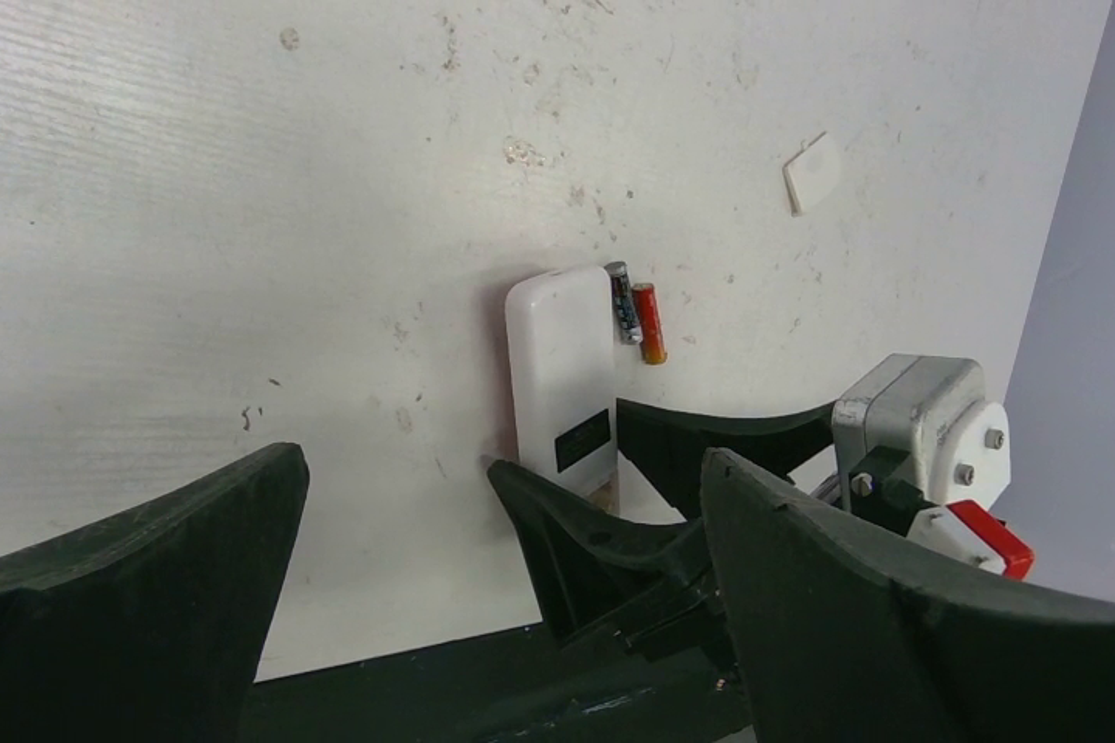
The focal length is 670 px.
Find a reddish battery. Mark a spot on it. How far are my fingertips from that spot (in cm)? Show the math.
Where the fingertips would meet: at (501, 456), depth ≈ 14.9 cm
Reddish battery: at (644, 293), depth ≈ 33.2 cm
Forward = object depth - fingertip depth = 33.2 - 14.9 = 18.3 cm
Right of the fingertips ≈ 6.5 cm
Down from the fingertips ≈ -6.0 cm
Total distance = sqrt(forward^2 + right^2 + down^2) = sqrt(18.3^2 + 6.5^2 + (-6.0)^2) = 20.3 cm
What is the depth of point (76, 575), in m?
0.075
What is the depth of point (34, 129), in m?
0.188
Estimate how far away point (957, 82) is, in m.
0.489
